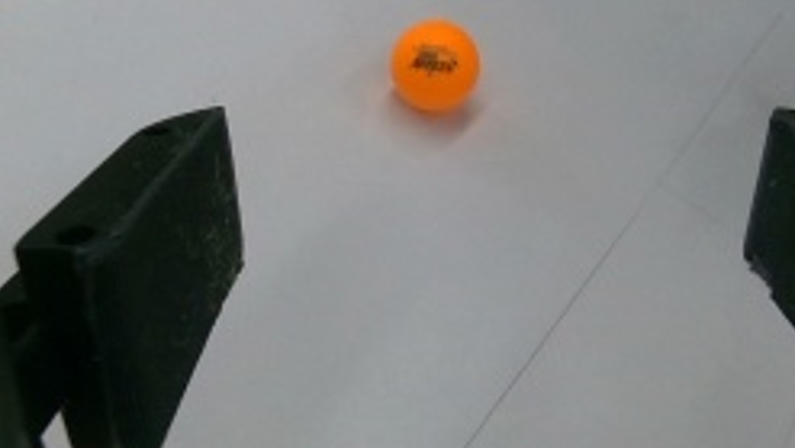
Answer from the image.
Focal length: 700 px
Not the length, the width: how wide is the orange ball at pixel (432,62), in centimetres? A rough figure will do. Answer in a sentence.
The orange ball at pixel (432,62) measures 4 cm across.
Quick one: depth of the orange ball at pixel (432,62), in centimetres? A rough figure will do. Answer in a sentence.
The camera is separated from the orange ball at pixel (432,62) by 30 cm.
